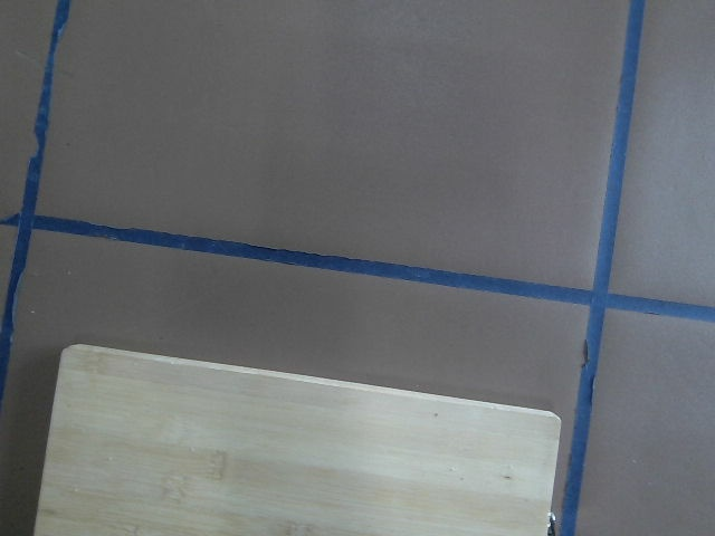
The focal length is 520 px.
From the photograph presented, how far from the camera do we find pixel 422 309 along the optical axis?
358mm

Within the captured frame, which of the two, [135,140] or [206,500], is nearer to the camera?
[206,500]

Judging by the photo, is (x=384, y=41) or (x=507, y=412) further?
(x=384, y=41)

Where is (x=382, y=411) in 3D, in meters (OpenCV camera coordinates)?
(0.016, 0.096, 0.341)

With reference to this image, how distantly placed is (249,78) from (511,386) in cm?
28.3

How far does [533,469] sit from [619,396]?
0.258 feet

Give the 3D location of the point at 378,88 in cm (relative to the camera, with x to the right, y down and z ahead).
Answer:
(1.4, -12.6, 36.5)

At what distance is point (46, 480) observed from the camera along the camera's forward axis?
1.124 ft

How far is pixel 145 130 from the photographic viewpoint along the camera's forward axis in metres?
0.368

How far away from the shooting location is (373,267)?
360mm

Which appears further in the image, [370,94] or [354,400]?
[370,94]

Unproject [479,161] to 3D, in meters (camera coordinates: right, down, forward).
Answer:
(0.084, -0.073, 0.361)

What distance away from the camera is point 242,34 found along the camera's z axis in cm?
36.9

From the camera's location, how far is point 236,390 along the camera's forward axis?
34.4 centimetres

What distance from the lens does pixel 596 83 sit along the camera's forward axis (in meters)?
0.361

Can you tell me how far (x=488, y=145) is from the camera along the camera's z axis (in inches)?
14.21

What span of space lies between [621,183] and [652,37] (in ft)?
0.350

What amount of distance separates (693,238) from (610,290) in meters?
0.068

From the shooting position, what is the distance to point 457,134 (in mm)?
362

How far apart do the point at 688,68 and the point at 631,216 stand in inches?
4.41

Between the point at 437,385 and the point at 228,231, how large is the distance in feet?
0.593
